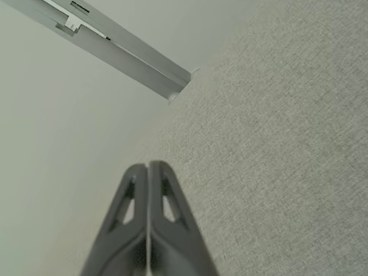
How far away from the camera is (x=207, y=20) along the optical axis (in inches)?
27.36

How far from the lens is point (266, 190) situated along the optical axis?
236 mm

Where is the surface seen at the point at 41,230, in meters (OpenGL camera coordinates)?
(-0.374, -0.246, -0.966)

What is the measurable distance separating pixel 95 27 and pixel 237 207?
0.530 meters

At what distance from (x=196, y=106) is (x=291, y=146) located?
150 millimetres

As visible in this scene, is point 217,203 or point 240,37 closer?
point 217,203

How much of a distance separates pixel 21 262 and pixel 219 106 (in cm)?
92.7

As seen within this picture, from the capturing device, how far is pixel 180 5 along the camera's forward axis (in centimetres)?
67.4

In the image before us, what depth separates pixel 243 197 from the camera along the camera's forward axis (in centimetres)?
24.8

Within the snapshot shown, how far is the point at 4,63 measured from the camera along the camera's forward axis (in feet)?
2.293

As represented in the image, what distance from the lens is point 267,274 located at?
0.208m

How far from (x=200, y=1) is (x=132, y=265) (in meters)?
0.656

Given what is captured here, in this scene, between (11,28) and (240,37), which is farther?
(11,28)

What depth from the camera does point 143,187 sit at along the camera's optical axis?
0.307 ft

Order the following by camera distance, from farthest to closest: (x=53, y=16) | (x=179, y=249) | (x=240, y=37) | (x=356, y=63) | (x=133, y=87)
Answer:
(x=133, y=87) → (x=53, y=16) → (x=240, y=37) → (x=356, y=63) → (x=179, y=249)

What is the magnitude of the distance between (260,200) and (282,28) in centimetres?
15.0

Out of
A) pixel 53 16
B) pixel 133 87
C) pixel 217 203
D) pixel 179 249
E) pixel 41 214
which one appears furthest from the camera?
pixel 41 214

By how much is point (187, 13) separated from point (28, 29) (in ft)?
0.948

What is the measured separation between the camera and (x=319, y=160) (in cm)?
21.6

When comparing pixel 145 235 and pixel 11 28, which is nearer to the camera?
pixel 145 235

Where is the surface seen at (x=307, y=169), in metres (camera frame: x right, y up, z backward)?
(0.067, -0.018, -0.220)

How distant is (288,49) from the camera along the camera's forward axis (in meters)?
0.290

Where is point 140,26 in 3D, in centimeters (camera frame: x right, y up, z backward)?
(-7.7, 20.2, -68.7)
